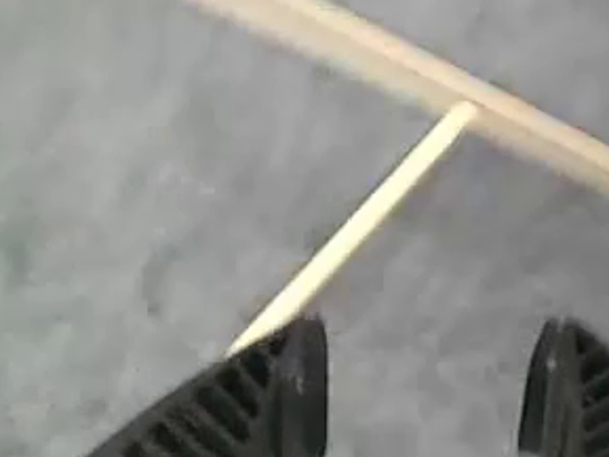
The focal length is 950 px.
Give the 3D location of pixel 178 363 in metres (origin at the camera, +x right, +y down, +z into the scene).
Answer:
(-0.029, 0.031, 0.225)

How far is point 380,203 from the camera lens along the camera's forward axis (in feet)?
0.744

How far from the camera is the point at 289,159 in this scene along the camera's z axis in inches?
9.00

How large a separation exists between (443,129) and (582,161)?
1.48 inches

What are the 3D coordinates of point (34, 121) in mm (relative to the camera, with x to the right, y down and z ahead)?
(-61, -25, 224)

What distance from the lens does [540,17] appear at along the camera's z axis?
0.770 ft

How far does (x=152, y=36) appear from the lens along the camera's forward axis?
0.227m

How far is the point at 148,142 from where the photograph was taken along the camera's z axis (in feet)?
0.741

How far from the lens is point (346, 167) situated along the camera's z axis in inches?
9.04

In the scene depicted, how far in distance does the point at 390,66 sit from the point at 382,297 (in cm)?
5.6

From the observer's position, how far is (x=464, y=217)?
23.2cm

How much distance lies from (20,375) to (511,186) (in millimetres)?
123

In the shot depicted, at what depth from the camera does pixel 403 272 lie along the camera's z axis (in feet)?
0.754

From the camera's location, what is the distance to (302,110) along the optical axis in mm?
229

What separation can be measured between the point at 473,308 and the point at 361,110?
0.183 ft

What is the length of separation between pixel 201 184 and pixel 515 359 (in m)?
0.087

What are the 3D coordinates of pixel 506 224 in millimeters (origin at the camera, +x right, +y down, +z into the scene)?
(50, -1, 232)
